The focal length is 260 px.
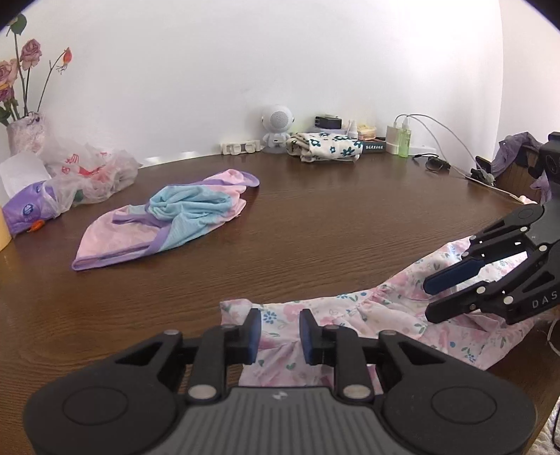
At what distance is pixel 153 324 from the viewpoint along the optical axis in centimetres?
18.9

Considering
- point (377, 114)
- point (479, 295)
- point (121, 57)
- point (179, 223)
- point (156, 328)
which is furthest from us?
point (377, 114)

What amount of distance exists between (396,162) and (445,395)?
0.72 m

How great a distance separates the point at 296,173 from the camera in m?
0.53

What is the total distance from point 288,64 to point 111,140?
0.53m

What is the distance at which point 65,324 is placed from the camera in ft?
0.57

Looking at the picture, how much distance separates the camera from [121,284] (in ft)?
0.75

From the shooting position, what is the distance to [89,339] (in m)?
0.17

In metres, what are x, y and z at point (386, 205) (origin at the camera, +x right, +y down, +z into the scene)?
(0.170, -0.037, 0.397)

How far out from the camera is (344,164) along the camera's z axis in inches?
23.38

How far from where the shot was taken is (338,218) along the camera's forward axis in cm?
35.2

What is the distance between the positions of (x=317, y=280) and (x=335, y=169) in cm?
38.1

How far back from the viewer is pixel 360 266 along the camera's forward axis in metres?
0.26

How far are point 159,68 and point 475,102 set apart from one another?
1306mm

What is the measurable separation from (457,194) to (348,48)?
0.54m

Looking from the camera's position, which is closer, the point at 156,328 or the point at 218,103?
the point at 156,328

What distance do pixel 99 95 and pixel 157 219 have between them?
0.50 m

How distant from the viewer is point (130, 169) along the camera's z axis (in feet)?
1.67

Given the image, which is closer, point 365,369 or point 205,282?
point 365,369

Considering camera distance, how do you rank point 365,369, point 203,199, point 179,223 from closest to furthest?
point 365,369 < point 179,223 < point 203,199

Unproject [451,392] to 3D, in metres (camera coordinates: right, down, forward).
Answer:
(0.046, 0.042, 0.047)

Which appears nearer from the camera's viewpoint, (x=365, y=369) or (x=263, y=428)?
(x=263, y=428)

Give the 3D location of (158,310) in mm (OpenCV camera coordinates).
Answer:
(-106, 70, 203)
